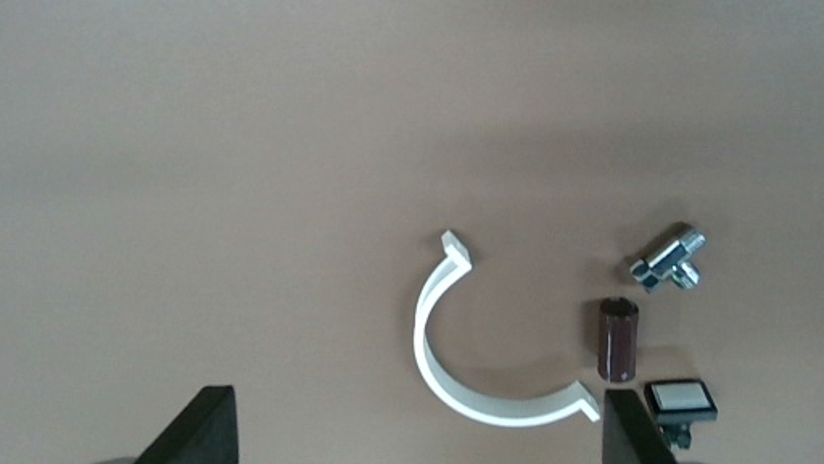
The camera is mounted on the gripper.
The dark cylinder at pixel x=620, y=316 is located 33.4 cm from the end effector's fingertips.
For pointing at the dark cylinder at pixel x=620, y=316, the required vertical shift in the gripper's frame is down.
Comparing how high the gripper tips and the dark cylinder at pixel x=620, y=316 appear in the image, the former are lower.
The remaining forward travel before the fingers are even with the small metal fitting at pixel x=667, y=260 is 29.7 cm.
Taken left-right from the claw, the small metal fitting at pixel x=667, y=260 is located 16.4 cm right.
